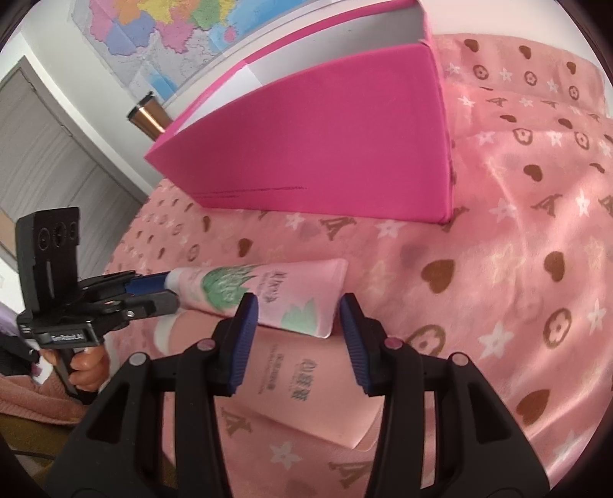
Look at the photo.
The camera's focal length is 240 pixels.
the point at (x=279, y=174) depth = 0.157 m
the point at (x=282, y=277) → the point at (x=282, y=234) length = 0.059 m
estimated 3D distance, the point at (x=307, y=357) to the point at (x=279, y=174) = 0.116 m
